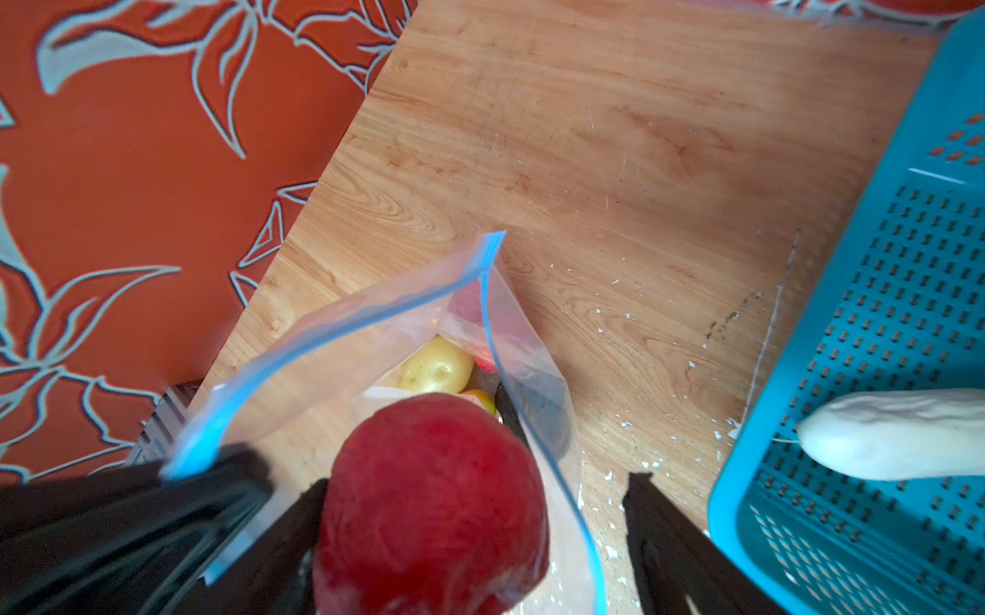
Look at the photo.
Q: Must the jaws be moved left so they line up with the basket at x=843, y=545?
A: no
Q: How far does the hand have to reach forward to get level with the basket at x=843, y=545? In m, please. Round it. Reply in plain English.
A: The along-axis distance from the fingertips to the basket at x=843, y=545 works out to 0.08 m.
